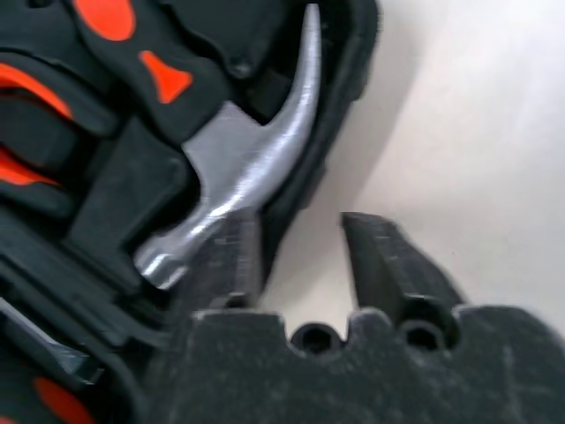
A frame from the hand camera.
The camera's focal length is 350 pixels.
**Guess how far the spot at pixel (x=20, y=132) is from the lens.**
Its depth is about 13.1 cm.

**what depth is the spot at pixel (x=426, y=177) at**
Estimated at 11.7 cm.

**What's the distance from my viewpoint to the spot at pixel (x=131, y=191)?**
Its depth is about 12.1 cm.

